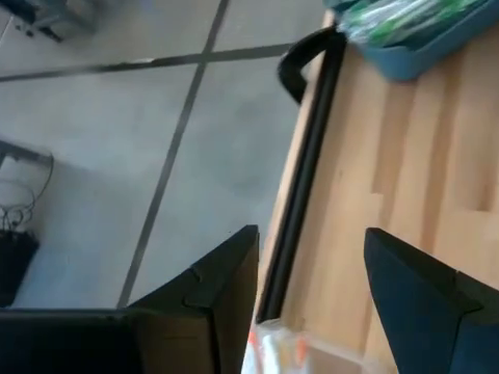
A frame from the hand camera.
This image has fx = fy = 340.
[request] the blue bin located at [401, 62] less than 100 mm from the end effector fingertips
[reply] no
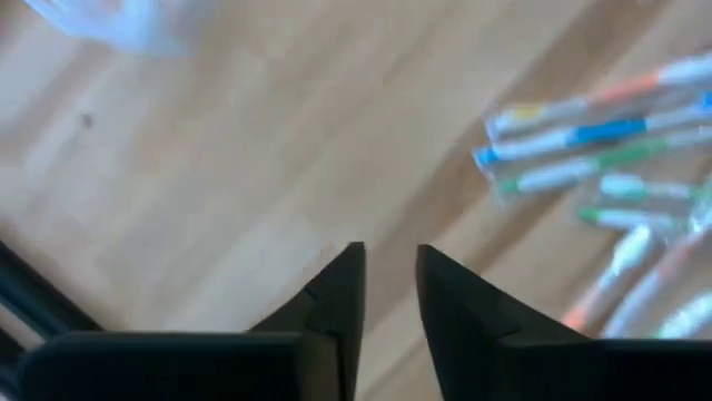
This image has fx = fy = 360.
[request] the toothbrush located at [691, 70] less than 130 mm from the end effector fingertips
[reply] no
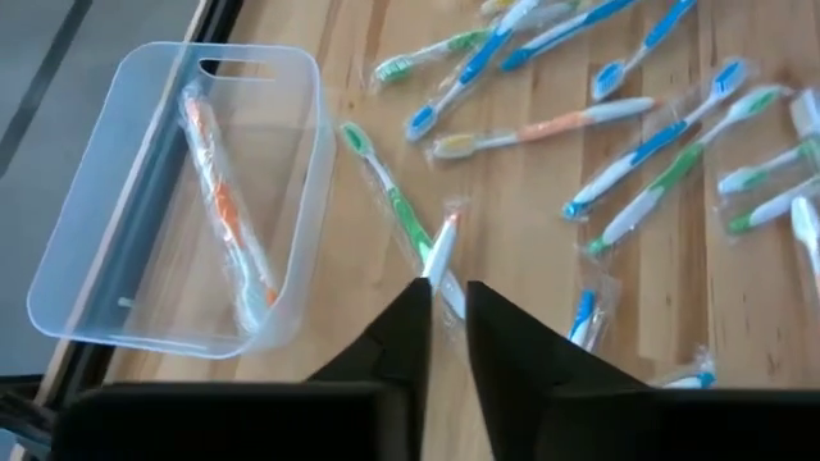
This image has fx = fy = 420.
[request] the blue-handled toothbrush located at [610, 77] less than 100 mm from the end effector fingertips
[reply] no
